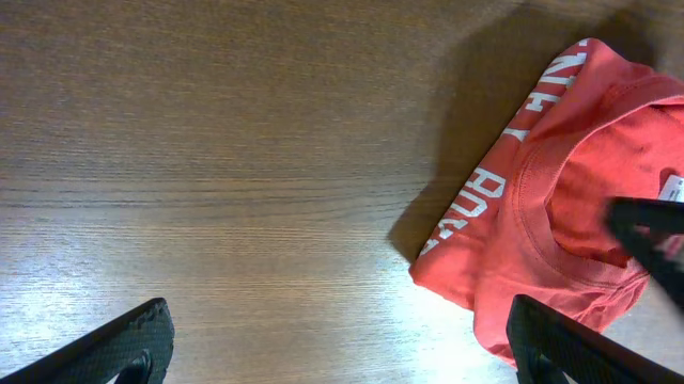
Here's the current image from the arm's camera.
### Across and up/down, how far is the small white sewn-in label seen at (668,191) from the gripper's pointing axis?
Shift 24.2 cm right and 3.9 cm down.

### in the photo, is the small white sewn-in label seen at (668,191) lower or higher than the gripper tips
In the photo, the small white sewn-in label seen at (668,191) appears higher than the gripper tips.

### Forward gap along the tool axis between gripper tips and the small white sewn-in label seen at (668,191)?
Estimated 15.9 cm.

